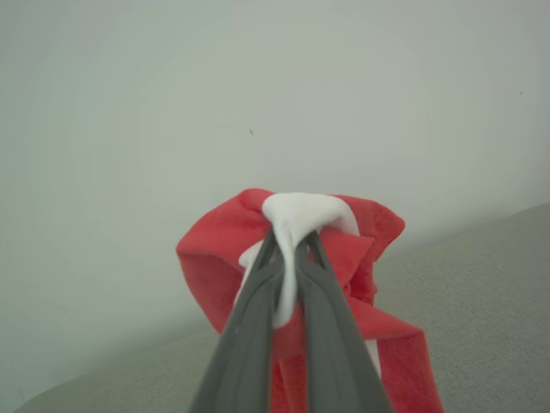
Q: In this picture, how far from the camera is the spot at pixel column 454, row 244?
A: Depth: 44.9 cm.
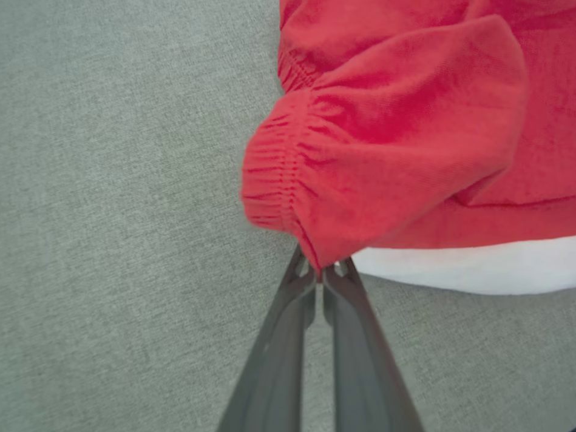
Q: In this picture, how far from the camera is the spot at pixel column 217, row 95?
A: Depth: 14.9 cm.
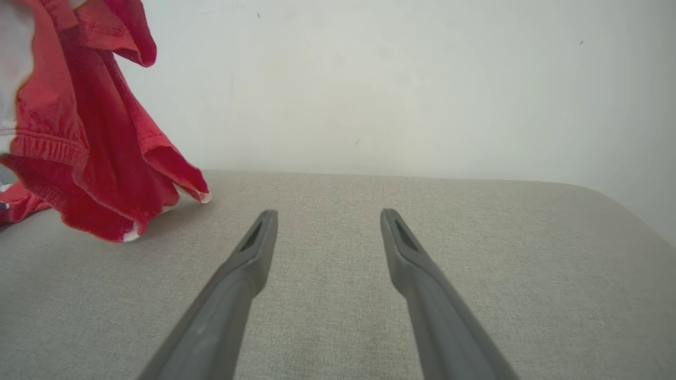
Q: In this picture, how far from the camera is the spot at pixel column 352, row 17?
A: Depth: 43.9 cm.
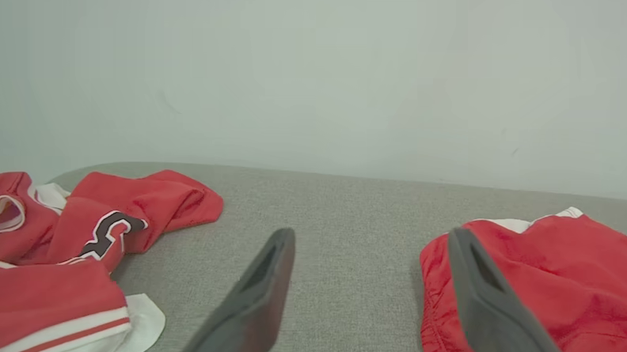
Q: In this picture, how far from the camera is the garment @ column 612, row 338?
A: Depth: 23.9 cm.
